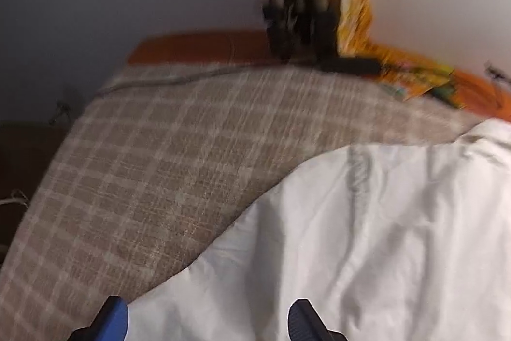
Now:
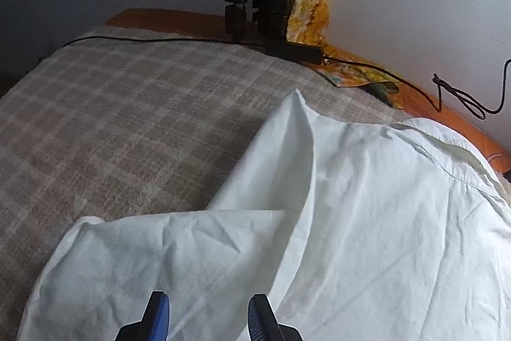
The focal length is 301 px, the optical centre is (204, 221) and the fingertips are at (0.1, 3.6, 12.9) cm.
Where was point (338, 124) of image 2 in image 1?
[420, 149]
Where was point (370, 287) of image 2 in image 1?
[471, 316]
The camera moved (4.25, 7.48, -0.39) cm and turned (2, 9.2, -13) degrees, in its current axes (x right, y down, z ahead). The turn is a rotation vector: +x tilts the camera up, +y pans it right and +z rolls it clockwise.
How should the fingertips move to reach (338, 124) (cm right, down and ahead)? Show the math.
Same point in image 1: (420, 149)
Lens distortion: too large to triangulate
Depth by eye ≈ 24.9 cm
Right of the camera ≈ 12.5 cm
Down from the camera ≈ -9.1 cm
Offset = (right, down, depth) - fingertips = (12.5, -9.1, 24.9) - (0.1, 3.6, 12.9) = (12.4, -12.7, 12.0) cm
If I closed now, would that point be between the fingertips? no
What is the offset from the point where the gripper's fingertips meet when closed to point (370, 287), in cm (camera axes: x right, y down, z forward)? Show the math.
Same point in image 1: (471, 316)
Lens distortion: too large to triangulate
Depth by eye ≈ 18.0 cm
Right of the camera ≈ 11.4 cm
Down from the camera ≈ 4.5 cm
Offset = (right, down, depth) - fingertips = (11.4, 4.5, 18.0) - (0.1, 3.6, 12.9) = (11.3, 0.9, 5.1) cm
If I closed now, would that point be between the fingertips? no
